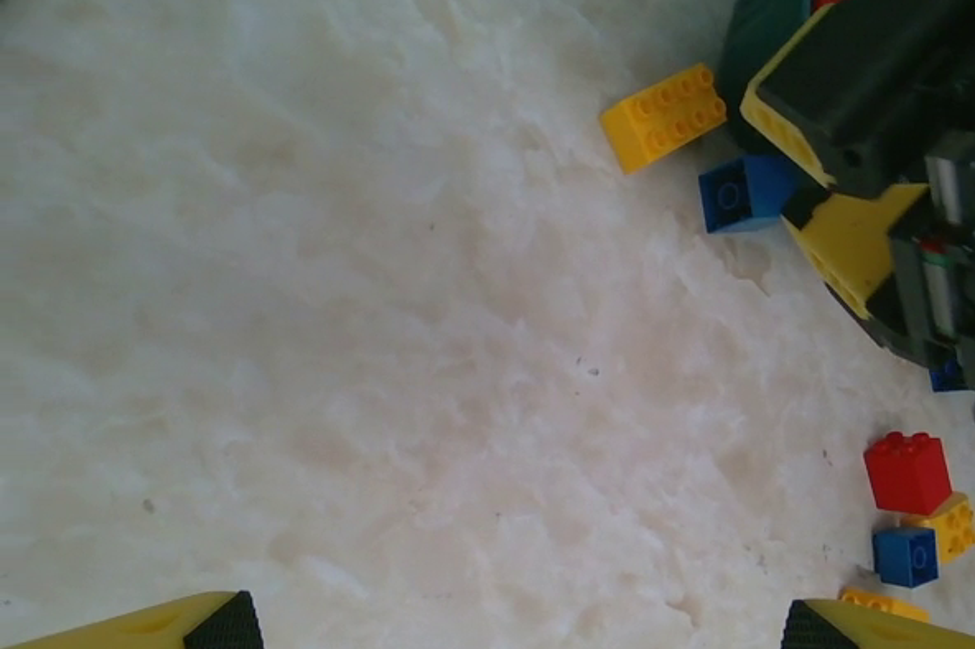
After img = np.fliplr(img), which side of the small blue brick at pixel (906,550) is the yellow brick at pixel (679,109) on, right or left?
right
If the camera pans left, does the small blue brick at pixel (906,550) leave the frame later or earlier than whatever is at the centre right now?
earlier
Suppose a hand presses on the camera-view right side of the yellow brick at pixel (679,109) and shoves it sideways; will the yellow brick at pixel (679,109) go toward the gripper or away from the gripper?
toward the gripper
